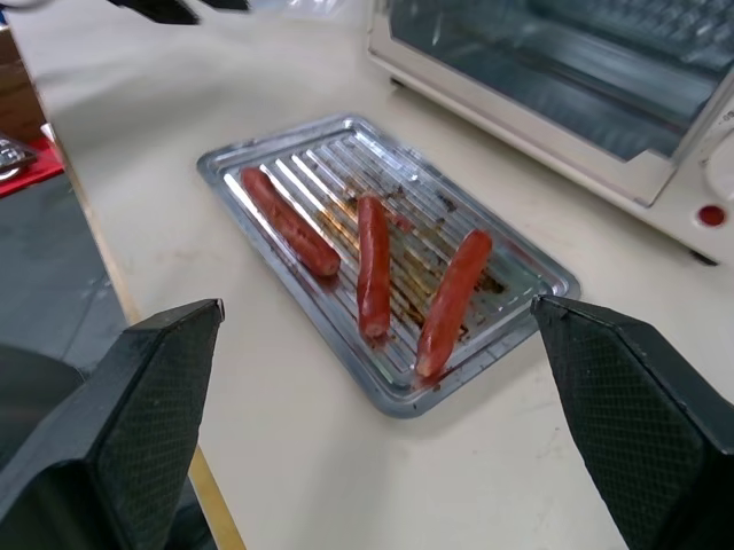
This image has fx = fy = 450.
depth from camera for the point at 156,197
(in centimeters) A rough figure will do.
31 cm

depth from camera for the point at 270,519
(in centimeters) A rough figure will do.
17 cm

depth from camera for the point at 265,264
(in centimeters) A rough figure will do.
27 cm

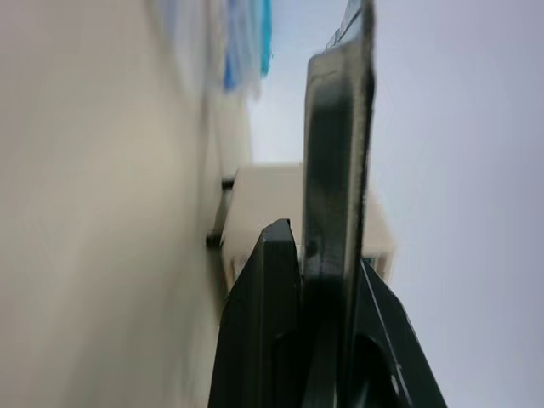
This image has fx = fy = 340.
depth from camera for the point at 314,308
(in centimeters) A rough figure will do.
6 cm

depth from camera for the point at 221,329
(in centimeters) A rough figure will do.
7 cm

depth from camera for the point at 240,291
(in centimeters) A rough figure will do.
7 cm

